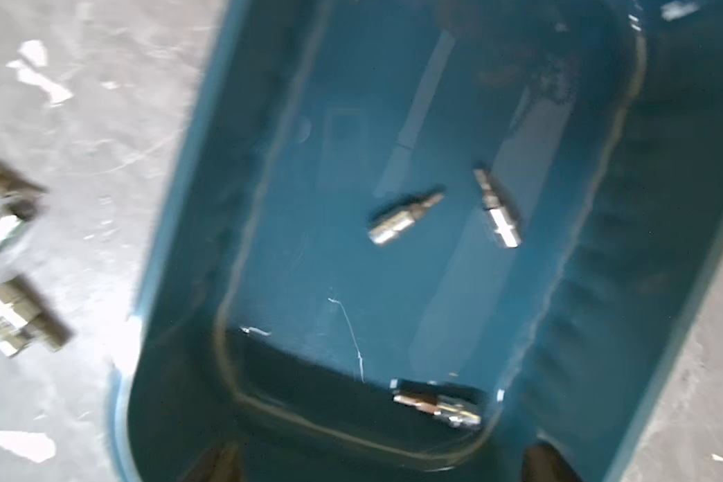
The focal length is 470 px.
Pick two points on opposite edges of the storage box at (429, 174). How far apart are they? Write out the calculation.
Actual size ≈ 16.7 cm
Opposite edges: (197, 98), (714, 269)
Size in the image = √((714 - 197)² + (269 - 98)²) = 545 px
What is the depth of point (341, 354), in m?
0.212
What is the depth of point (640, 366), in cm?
15.9
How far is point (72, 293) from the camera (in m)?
0.202
